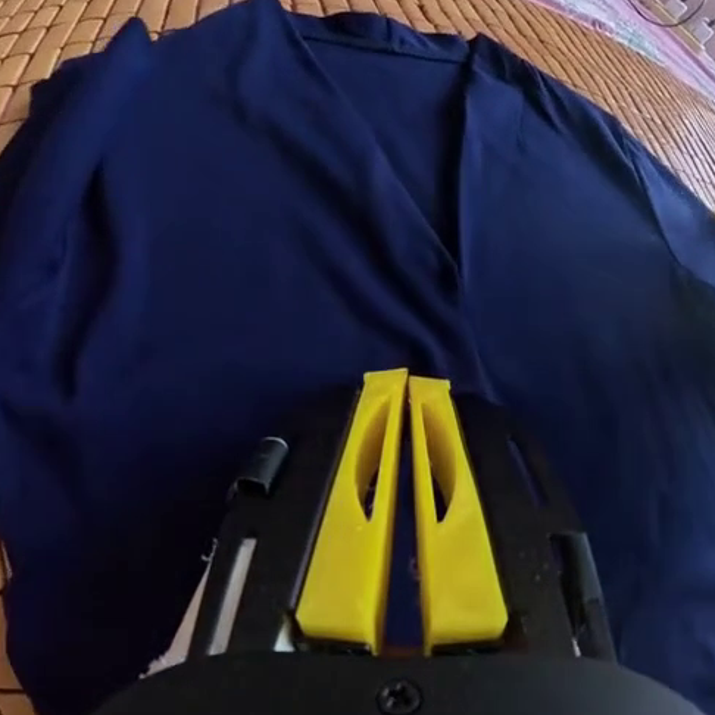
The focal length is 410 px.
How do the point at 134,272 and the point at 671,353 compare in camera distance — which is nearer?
the point at 134,272

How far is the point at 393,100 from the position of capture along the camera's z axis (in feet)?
1.020

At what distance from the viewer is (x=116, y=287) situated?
0.212 metres

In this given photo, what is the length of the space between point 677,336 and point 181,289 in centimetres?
40.7

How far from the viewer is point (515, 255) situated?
29.0 centimetres

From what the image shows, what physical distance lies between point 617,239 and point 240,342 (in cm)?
34.0

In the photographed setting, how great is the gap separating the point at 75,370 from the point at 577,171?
1.427ft

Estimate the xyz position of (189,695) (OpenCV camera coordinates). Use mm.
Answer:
(-26, 47, 45)

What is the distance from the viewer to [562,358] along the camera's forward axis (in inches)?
10.69

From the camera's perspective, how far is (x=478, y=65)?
35.2 cm

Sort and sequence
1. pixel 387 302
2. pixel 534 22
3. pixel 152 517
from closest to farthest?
1. pixel 152 517
2. pixel 387 302
3. pixel 534 22

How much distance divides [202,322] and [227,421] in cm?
5.5

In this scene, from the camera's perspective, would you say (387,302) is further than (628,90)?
No

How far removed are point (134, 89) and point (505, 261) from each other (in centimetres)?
30.6

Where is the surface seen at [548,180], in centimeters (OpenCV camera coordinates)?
(16.8, -16.3, 33.0)

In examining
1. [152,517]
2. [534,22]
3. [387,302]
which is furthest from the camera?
[534,22]

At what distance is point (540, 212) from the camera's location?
0.313 m

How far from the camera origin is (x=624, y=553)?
232 mm

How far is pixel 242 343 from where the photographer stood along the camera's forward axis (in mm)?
222

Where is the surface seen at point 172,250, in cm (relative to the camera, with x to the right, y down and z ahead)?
(-10.8, -6.2, 22.7)

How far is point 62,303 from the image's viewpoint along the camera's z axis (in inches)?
7.92

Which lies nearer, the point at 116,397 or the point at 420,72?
the point at 116,397

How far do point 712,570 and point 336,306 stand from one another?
0.382 meters
